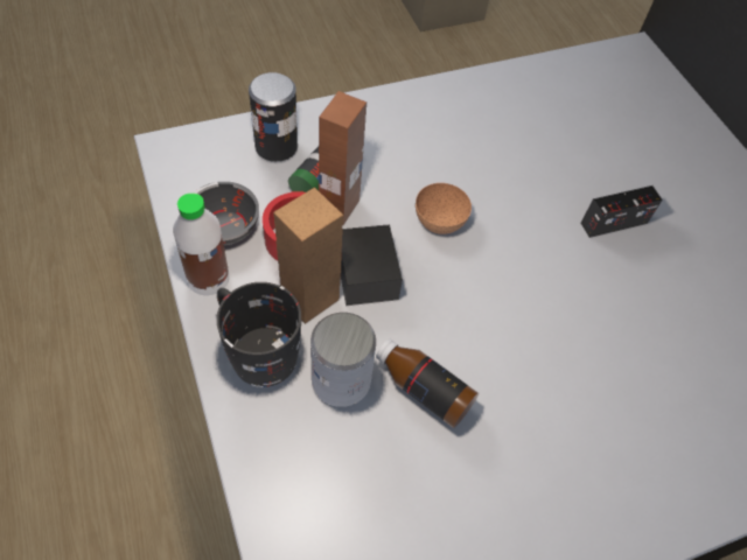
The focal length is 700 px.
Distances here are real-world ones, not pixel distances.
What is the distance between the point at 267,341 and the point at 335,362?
6.1 in
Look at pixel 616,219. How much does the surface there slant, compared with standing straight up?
0 degrees
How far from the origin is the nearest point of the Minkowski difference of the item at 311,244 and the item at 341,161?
3.7 in
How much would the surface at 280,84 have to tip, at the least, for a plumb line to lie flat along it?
90 degrees
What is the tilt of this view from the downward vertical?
33 degrees
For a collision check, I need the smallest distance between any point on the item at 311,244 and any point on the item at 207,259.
3.0 in
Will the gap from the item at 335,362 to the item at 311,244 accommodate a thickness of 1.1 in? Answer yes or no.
Yes
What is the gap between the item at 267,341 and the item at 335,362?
0.6 in
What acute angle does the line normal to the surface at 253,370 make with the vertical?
86 degrees
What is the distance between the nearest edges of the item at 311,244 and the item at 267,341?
0.8 in
